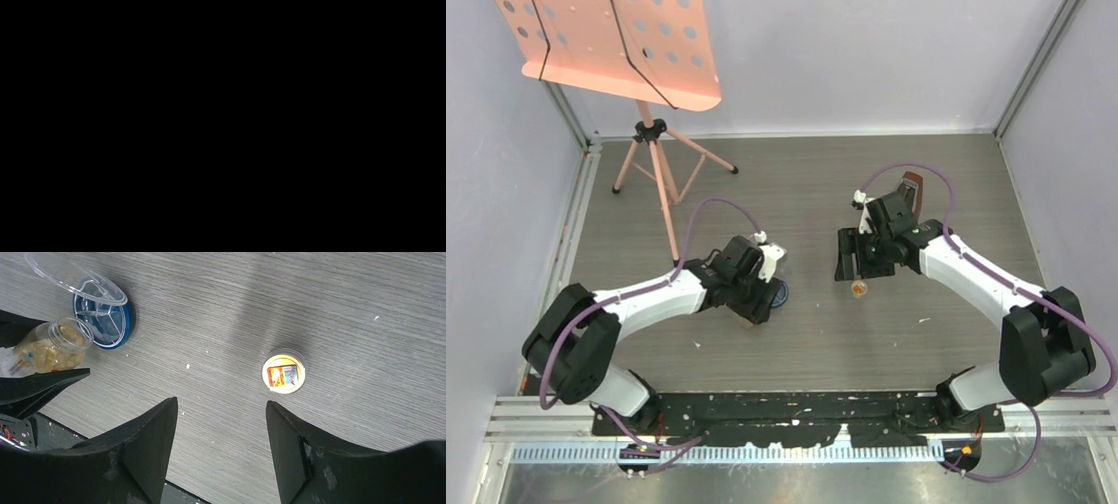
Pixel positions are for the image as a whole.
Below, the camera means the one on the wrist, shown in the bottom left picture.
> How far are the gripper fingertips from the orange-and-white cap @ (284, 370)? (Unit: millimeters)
75
